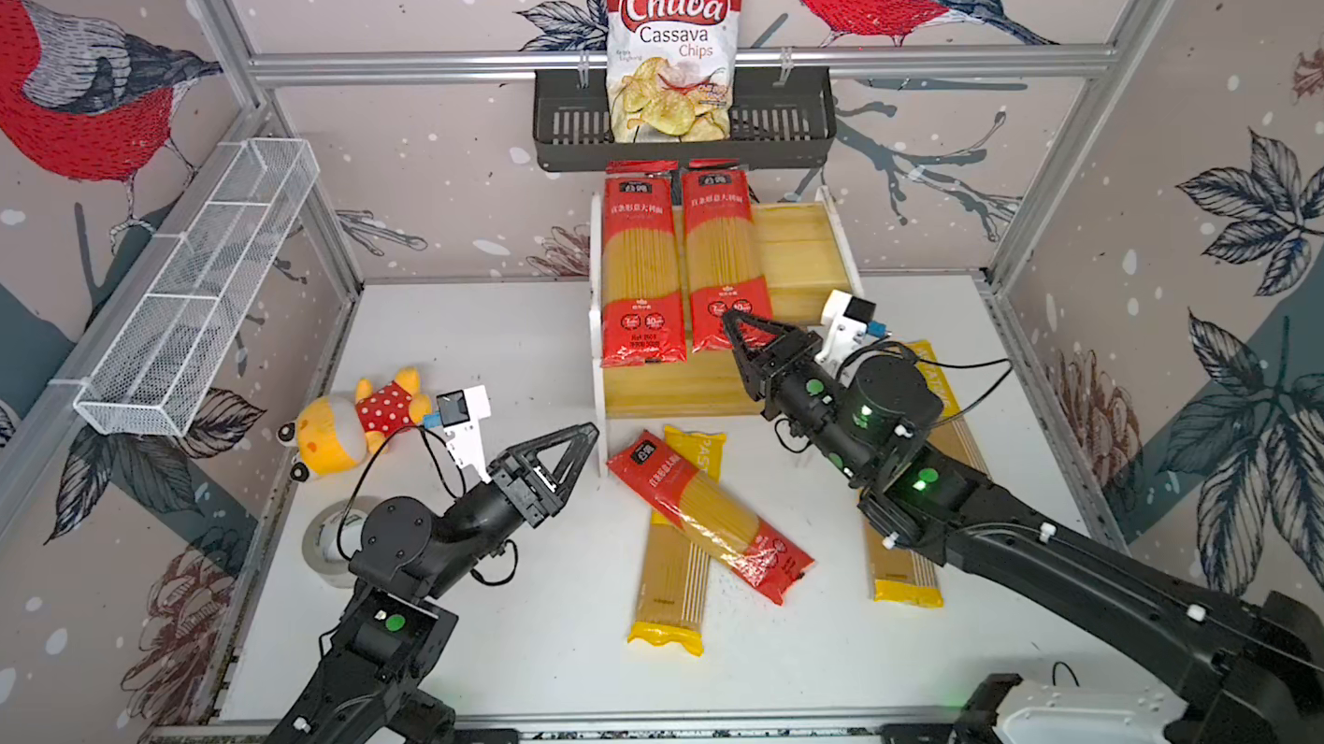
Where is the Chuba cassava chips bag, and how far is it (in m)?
(672, 18), 0.857 m
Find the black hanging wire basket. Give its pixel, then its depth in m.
(785, 118), 0.958 m
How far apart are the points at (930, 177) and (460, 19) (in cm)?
77.5
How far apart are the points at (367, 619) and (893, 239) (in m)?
1.033
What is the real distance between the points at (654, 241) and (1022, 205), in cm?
75.0
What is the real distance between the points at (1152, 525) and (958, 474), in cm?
56.1
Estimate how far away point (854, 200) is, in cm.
115.8
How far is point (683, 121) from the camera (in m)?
0.885
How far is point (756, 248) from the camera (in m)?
0.812
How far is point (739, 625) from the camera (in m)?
0.841
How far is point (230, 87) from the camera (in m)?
0.943
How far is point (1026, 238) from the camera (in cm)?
119.9
